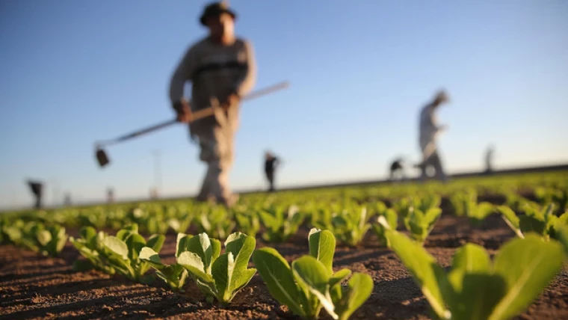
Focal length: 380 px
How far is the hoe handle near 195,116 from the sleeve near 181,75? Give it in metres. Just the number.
0.47
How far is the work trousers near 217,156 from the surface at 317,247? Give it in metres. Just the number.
2.38
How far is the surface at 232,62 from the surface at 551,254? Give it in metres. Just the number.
2.99
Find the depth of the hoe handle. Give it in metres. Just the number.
3.20
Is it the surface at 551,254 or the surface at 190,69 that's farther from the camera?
surface at 190,69
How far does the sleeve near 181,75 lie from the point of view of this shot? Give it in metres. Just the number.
3.41
